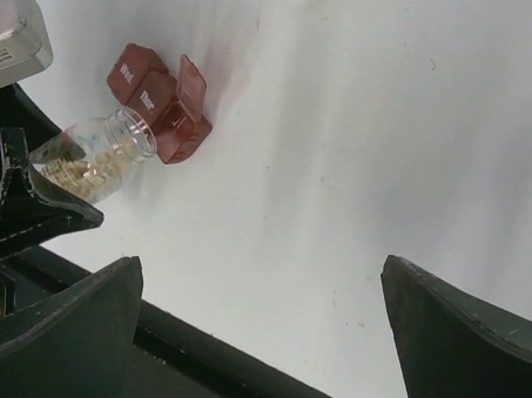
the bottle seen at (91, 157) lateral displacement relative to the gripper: left: 4.2 inches
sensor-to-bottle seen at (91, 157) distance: 11.2 inches
